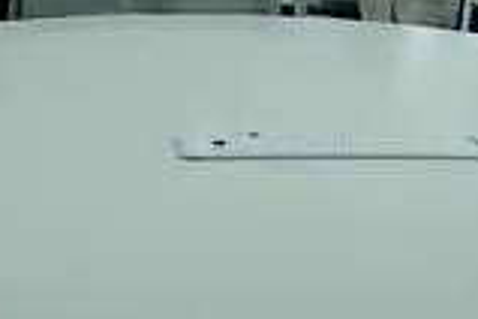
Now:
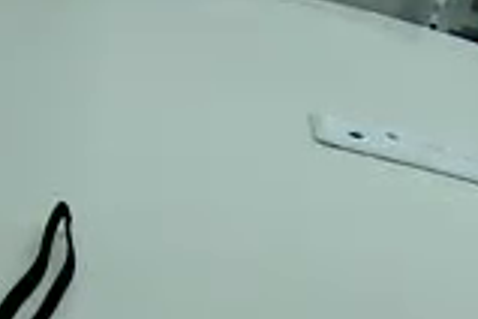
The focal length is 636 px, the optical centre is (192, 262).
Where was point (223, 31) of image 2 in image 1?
[81, 70]
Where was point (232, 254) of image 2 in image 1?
[124, 282]
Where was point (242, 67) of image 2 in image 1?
[103, 102]
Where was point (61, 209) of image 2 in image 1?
out of view
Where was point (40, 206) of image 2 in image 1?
out of view
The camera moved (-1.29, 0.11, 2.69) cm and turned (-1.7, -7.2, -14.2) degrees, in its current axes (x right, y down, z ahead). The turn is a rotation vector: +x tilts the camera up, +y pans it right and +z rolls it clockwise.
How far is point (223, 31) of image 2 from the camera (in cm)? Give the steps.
Match in image 1: (81, 70)
Lens distortion: too large to triangulate
Depth by eye ~ 62.2 cm
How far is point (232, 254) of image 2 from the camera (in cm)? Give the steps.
Match in image 1: (124, 282)
Lens distortion: small
Corrected for the turn = (124, 282) rotated by (1.7, 7.2, 14.2) degrees = (203, 256)
Disparity in x = 203 - 232 = -29 px
Pixels from centre = 203 - 192 = 11 px
Depth = (focal length * move right - pixels from centre * move ahead) / disparity = (636 * (-1.29) - 11 * 2.69) / (-29) = (-820.44 - 29.59) / (-29) = -850.03 / (-29) = 29.3 cm
